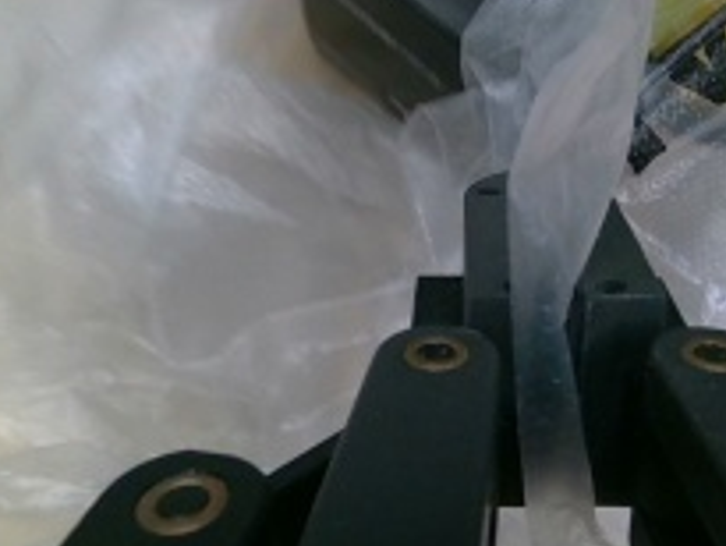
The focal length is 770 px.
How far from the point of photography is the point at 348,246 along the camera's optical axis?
142 millimetres

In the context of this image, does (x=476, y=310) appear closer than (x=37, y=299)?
Yes

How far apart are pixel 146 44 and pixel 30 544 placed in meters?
0.093

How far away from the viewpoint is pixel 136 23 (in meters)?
0.156

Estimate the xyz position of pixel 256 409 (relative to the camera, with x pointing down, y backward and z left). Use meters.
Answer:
(0.023, -0.136, 0.017)

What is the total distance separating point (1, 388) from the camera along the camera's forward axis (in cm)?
14.7

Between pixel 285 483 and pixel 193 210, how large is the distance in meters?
0.081

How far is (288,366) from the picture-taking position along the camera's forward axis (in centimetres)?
13.9

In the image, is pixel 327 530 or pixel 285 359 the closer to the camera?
pixel 327 530

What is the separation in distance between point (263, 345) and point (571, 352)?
69 mm

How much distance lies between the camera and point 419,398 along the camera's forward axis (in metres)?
0.071

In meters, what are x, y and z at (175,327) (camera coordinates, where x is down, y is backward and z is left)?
(0.009, -0.140, 0.032)

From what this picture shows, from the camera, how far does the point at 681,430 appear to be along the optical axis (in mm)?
66

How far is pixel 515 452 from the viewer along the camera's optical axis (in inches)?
3.28

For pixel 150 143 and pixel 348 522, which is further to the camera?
pixel 150 143

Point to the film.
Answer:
(83, 168)

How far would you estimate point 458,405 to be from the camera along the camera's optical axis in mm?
69

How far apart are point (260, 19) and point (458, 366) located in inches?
3.88
